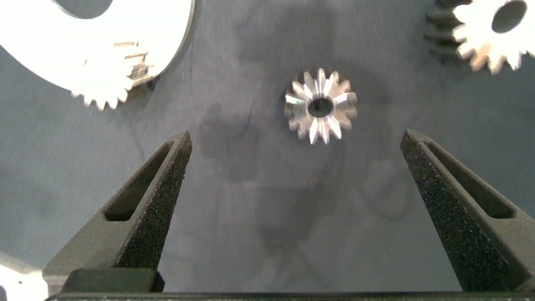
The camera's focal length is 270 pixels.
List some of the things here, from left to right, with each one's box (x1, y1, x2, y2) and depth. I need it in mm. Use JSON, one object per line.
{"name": "silver bevel gear", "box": [72, 42, 154, 110], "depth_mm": 152}
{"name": "metal spur gear", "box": [285, 69, 357, 145], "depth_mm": 163}
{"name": "metal spur gear", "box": [427, 0, 535, 74], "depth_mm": 134}

